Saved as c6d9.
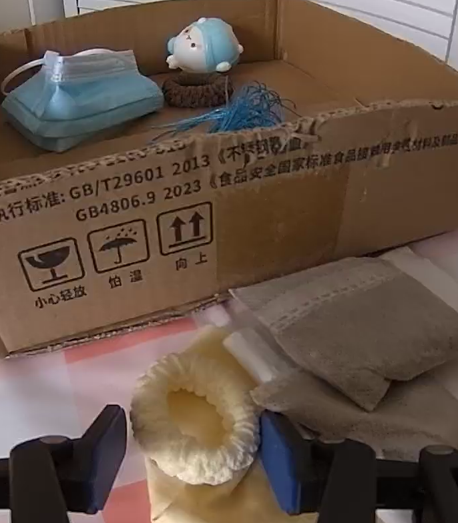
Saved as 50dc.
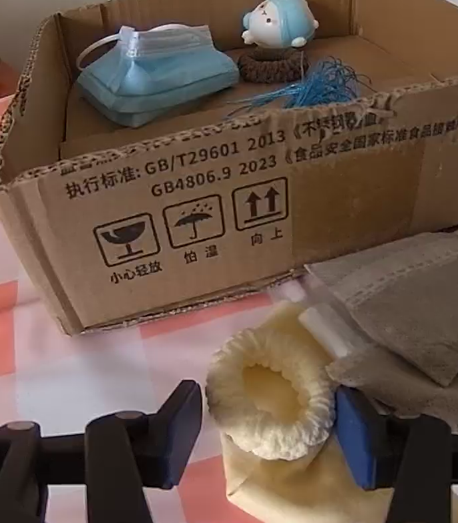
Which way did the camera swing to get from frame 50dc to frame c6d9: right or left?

right

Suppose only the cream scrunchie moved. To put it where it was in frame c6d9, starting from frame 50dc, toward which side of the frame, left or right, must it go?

left

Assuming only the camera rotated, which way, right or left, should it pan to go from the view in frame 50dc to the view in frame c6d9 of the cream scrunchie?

right

